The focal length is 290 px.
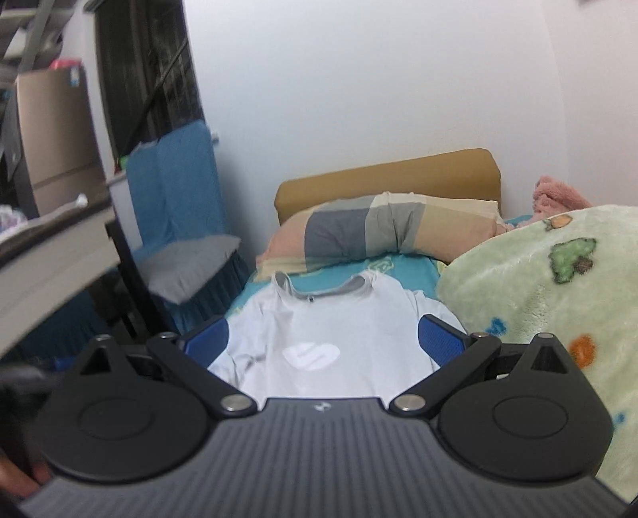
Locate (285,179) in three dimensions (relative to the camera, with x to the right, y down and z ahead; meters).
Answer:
(-0.156, -0.274, 1.238)

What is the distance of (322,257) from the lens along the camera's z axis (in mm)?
785

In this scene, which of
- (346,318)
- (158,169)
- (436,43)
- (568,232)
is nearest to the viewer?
(568,232)

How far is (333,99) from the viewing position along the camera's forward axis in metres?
1.06

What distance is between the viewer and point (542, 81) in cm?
76.3

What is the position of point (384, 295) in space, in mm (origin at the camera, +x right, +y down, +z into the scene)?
(124, 102, 568)

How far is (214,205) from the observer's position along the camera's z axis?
3.692ft

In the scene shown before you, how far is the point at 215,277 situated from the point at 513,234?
3.255 ft

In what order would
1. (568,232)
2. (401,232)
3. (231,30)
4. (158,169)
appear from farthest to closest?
(158,169)
(231,30)
(401,232)
(568,232)

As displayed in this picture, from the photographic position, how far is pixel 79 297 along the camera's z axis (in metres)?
0.87

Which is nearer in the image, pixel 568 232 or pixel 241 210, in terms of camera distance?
pixel 568 232

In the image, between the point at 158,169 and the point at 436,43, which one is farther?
the point at 158,169

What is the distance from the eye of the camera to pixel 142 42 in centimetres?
121.8

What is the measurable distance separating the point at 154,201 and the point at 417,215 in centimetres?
126.3

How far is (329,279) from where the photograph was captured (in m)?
0.73

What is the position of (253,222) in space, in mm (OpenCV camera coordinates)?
(-323, -100, 1360)

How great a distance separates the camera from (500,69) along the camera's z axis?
812mm

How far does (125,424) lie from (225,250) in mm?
1082

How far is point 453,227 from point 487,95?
2.028ft

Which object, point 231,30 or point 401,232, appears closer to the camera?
point 401,232

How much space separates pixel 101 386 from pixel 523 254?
18.84 inches

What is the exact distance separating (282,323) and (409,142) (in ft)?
2.71

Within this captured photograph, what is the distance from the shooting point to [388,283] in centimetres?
58.9
